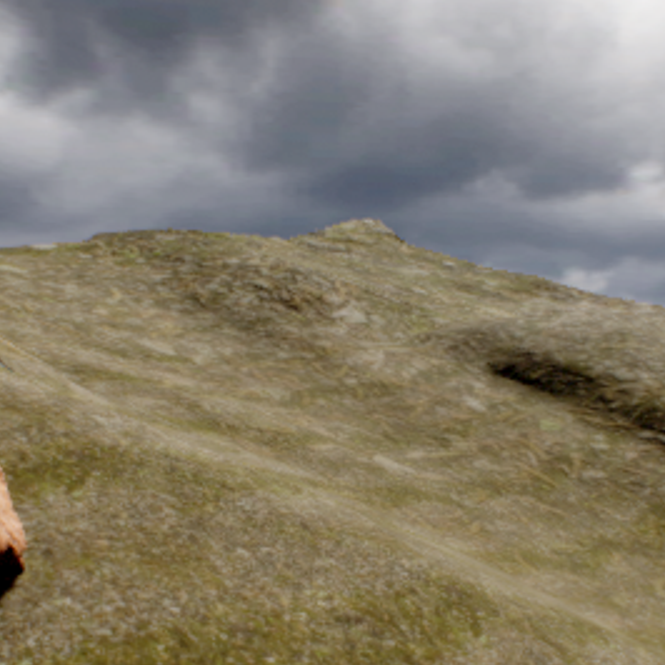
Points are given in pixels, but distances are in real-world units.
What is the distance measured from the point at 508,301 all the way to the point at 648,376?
69.8ft

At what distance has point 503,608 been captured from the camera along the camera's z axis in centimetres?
906

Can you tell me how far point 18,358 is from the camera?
1341 centimetres

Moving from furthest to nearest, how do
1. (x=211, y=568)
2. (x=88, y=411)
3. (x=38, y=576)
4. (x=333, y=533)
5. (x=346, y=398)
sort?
(x=346, y=398)
(x=88, y=411)
(x=333, y=533)
(x=211, y=568)
(x=38, y=576)

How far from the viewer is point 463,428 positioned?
2286cm

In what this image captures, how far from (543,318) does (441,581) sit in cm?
2323

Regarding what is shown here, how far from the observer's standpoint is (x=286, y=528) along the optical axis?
29.0ft

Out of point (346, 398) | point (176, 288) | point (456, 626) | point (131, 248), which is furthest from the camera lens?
point (131, 248)

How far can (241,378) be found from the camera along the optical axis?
23.2 metres

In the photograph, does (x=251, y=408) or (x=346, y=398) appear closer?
(x=251, y=408)

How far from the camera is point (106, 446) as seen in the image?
925 centimetres

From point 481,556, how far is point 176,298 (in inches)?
748

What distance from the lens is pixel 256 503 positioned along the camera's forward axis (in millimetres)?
9143

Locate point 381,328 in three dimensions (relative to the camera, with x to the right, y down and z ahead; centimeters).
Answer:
(199, 6, 3210)

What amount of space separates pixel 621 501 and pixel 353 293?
654 inches

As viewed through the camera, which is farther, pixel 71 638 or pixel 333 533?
pixel 333 533

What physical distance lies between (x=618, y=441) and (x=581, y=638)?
550 inches

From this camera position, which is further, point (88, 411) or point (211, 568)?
point (88, 411)

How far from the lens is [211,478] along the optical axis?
9.39 m

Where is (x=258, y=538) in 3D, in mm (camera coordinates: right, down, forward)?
(-786, 2256, 8405)

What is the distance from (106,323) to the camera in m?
25.4

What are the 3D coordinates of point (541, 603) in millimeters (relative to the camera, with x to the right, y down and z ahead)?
(2926, 3819, 10664)

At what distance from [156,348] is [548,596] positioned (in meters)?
14.8
